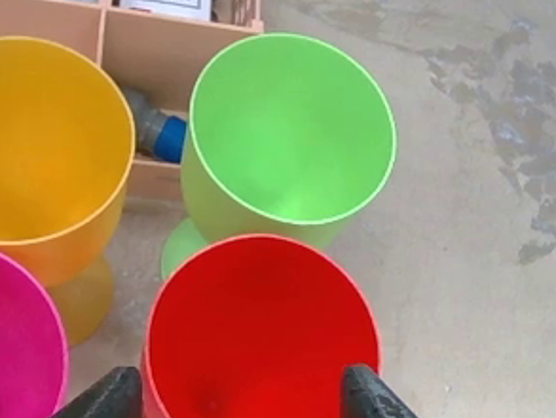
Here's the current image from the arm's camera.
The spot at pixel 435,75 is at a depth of 53 cm.
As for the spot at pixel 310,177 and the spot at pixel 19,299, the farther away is the spot at pixel 310,177.
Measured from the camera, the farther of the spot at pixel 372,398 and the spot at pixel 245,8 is the spot at pixel 245,8.
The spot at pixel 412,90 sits 52 cm from the camera.
